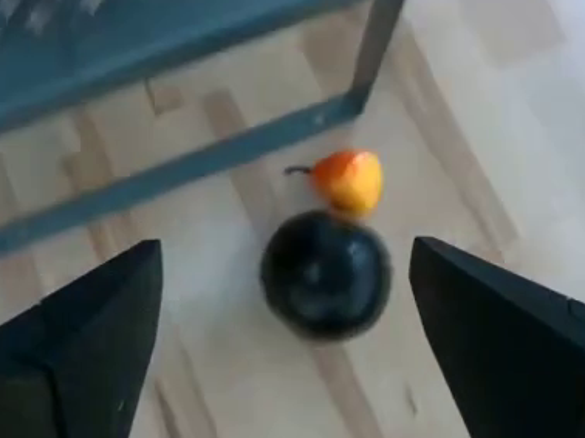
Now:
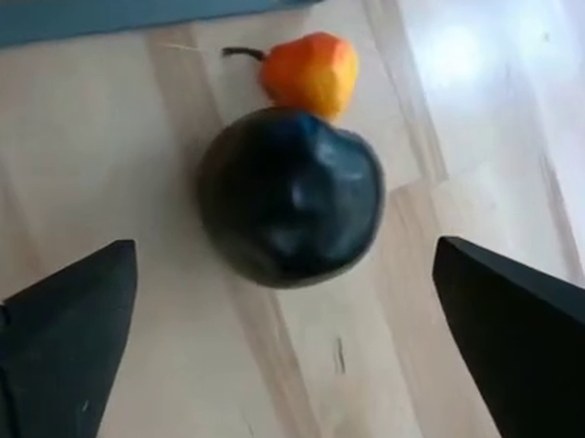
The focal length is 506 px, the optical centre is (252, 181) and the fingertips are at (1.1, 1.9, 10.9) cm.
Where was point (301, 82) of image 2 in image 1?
[330, 190]
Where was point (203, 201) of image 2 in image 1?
[266, 290]
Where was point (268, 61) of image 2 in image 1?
[314, 174]
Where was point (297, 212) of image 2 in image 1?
[316, 288]
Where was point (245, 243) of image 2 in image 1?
[286, 316]
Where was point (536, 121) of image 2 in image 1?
out of view
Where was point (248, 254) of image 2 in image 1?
[296, 324]
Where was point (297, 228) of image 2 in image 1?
[321, 299]
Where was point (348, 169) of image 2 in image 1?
[353, 250]
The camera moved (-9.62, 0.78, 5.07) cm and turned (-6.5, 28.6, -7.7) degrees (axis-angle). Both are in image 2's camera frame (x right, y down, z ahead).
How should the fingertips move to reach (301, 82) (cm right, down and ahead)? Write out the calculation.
In image 1: (330, 190)
Lens distortion: small
With the camera's turn undone = (330, 190) rotated by (6.5, -28.6, 7.7) degrees = (72, 123)
Parallax in x = 72 - 301 = -229 px
Pixels from centre = 72 - 252 = -180 px
Depth = (focal length * move right - pixels from centre * move ahead) / parallax = (506 * (-9.62) - (-180) * 5.07) / (-229) = (-4867.72 - (-912.6)) / (-229) = -3955.12 / (-229) = 17.3 cm
Right of the camera = (x - centre x) * depth / focal length = (301 - 252) * 17.3 / 506 = 1.7 cm
Down from the camera = (y - centre y) * depth / focal length = (82 - 181) * 17.3 / 506 = -3.4 cm
Offset = (right, down, depth) - fingertips = (1.7, -3.4, 17.3) - (1.1, 1.9, 10.9) = (0.6, -5.3, 6.4) cm
If I closed now, would that point be between the fingertips? no
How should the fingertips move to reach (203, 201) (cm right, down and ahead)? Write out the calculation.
In image 1: (266, 290)
Lens distortion: small
With the camera's turn undone = (266, 290) rotated by (6.5, -28.6, 7.7) degrees = (-16, 223)
Parallax in x = -16 - 203 = -219 px
Pixels from centre = -16 - 252 = -268 px
Depth = (focal length * move right - pixels from centre * move ahead) / parallax = (506 * (-9.62) - (-268) * 5.07) / (-219) = (-4867.72 - (-1358.76)) / (-219) = -3508.96 / (-219) = 16.0 cm
Right of the camera = (x - centre x) * depth / focal length = (203 - 252) * 16.0 / 506 = -1.5 cm
Down from the camera = (y - centre y) * depth / focal length = (201 - 181) * 16.0 / 506 = 0.6 cm
Offset = (right, down, depth) - fingertips = (-1.5, 0.6, 16.0) - (1.1, 1.9, 10.9) = (-2.6, -1.3, 5.1) cm
If I closed now, would that point be between the fingertips? no
